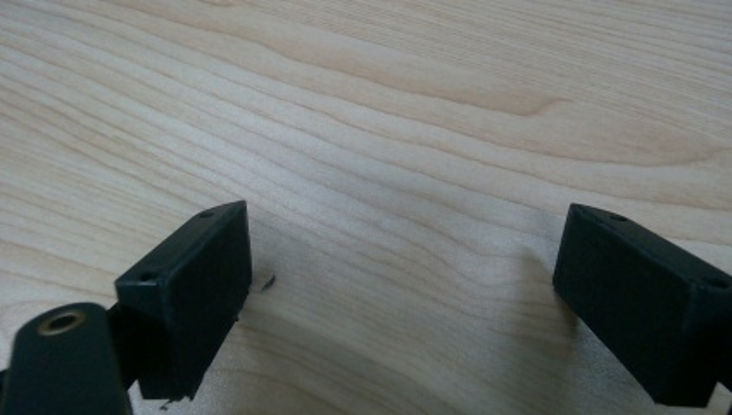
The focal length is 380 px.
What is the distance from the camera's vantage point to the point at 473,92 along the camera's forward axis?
0.431 feet

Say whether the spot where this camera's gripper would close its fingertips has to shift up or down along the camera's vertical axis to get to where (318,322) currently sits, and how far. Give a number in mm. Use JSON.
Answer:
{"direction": "down", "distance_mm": 23}

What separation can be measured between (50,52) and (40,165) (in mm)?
53

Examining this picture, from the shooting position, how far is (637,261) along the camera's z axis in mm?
67

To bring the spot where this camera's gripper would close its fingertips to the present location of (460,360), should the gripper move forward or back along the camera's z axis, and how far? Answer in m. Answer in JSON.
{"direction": "back", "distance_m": 0.020}

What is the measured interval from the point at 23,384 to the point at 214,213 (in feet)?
0.140

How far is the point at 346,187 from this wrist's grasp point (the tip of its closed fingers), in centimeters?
1.9

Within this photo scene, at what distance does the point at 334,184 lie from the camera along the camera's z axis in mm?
115

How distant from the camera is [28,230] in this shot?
10.8 centimetres

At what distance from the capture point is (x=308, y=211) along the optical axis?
0.111 meters

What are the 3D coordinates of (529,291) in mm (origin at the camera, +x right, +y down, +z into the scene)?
(44, 22, 100)

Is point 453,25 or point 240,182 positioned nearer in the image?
point 240,182

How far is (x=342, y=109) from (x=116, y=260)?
0.082 m

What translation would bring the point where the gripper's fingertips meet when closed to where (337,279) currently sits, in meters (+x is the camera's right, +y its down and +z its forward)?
(-0.016, 0.013, -0.011)

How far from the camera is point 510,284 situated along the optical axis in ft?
0.330

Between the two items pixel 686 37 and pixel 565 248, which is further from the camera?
pixel 686 37

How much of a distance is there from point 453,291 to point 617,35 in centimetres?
12.4

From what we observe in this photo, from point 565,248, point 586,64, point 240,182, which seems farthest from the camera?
point 586,64

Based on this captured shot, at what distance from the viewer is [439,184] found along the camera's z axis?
115mm

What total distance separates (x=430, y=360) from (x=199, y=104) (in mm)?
110

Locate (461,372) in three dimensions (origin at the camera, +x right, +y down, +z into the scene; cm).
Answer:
(2.3, 4.0, 9.1)

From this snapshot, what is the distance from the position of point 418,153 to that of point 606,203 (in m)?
0.058

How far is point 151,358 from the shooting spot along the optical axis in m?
0.062

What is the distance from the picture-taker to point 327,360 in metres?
0.093

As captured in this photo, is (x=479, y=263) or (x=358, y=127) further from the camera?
(x=358, y=127)

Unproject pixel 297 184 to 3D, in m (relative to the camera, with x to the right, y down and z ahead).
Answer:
(-0.021, -0.007, 0.115)

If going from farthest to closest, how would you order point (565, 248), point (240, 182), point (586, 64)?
point (586, 64), point (240, 182), point (565, 248)
